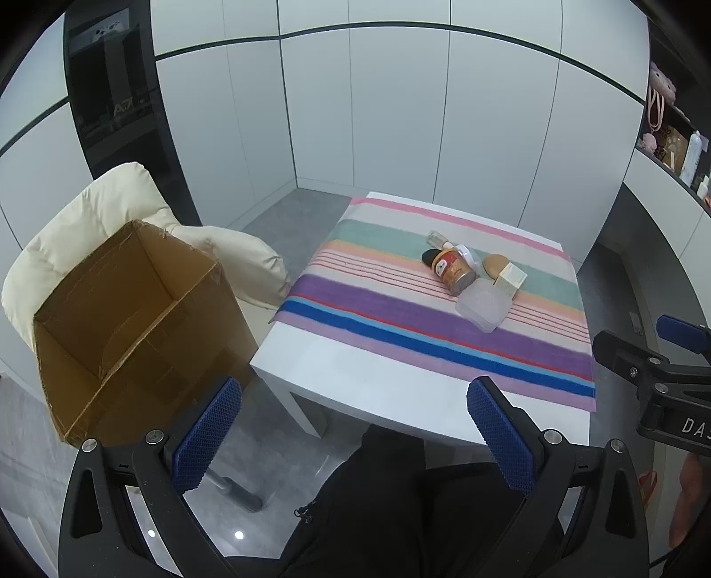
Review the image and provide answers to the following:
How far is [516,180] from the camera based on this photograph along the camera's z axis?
1.022 metres

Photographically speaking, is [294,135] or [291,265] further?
[294,135]

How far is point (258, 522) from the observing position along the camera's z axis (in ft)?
1.765

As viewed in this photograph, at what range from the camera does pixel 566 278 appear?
483mm

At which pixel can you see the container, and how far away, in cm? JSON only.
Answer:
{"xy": [485, 305], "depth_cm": 41.2}

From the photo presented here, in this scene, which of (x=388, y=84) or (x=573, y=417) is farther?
(x=388, y=84)

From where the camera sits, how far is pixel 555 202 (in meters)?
0.973

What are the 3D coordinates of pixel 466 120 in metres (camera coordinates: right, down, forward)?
(0.500, -0.796, 0.942)

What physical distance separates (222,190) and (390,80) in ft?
3.190

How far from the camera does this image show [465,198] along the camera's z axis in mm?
1235

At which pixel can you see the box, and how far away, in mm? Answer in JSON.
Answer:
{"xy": [511, 278], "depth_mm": 411}

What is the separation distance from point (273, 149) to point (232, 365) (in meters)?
1.426

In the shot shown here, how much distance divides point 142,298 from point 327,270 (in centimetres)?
39.2

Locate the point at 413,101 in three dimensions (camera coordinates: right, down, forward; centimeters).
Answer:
(27.3, -91.2, 98.9)

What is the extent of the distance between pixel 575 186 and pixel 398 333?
1.194 metres

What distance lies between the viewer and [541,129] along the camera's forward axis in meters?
0.783

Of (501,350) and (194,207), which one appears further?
(194,207)

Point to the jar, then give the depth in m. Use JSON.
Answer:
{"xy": [453, 269], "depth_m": 0.429}

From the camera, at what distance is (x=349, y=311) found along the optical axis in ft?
1.439

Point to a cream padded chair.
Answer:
(89, 214)

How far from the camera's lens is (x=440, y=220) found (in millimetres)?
606
